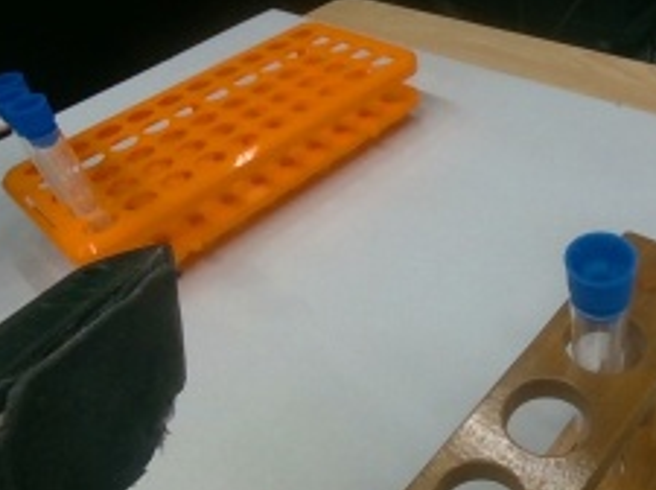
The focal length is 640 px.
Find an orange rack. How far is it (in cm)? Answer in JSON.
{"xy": [196, 158], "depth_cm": 36.0}
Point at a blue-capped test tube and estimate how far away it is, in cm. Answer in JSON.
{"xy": [599, 255], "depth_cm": 15.2}
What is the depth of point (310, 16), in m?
0.675
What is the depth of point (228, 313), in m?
0.329
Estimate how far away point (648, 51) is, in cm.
177.8
